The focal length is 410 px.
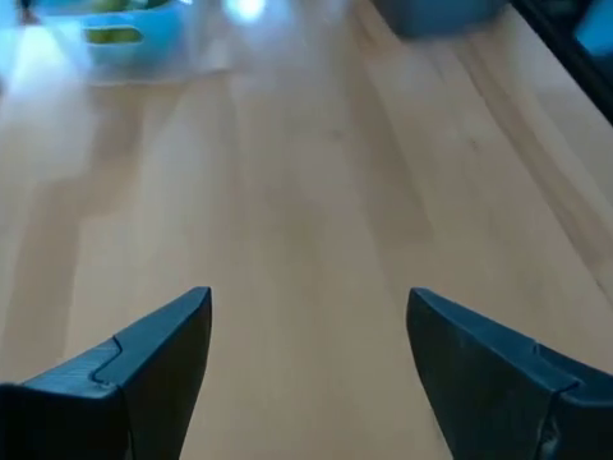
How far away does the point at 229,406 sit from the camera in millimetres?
259

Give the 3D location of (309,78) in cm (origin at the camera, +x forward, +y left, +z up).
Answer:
(42.5, -0.2, 15.5)

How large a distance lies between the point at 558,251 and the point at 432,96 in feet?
0.596

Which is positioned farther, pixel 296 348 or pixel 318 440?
pixel 296 348

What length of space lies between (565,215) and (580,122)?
0.361ft

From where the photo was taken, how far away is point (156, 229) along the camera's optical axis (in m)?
0.330

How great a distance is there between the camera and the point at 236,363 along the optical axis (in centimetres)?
27.3

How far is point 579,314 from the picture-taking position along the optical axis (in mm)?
292

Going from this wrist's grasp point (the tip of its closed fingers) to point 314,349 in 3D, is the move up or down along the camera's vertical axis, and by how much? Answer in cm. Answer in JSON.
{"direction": "down", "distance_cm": 6.0}

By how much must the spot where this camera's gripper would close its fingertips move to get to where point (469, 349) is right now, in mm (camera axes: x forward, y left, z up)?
(-31, -28, -2)

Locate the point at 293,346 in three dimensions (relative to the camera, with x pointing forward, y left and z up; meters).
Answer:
(0.280, 0.010, -0.079)

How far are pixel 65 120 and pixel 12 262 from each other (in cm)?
16.1

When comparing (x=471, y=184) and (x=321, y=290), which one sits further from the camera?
(x=471, y=184)

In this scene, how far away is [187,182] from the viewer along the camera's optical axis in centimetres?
35.5

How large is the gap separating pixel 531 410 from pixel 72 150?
41.9cm

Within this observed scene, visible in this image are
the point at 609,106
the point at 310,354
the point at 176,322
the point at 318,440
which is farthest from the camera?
the point at 609,106

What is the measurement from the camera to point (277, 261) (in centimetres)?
31.4

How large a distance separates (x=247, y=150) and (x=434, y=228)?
175mm

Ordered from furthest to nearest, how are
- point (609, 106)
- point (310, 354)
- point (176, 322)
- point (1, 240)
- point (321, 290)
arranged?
point (609, 106), point (1, 240), point (321, 290), point (310, 354), point (176, 322)

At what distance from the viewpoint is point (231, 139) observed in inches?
15.03

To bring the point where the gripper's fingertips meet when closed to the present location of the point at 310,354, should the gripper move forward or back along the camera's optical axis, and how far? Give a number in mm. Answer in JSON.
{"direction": "forward", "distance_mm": 167}

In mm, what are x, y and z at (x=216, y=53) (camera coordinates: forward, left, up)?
(452, 101, 196)

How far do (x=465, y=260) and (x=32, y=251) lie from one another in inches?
13.40

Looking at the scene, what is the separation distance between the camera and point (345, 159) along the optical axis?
0.367 m

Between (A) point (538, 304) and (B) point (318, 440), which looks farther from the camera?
(A) point (538, 304)

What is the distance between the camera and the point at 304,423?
10.00 inches

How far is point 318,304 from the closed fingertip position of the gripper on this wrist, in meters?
0.189
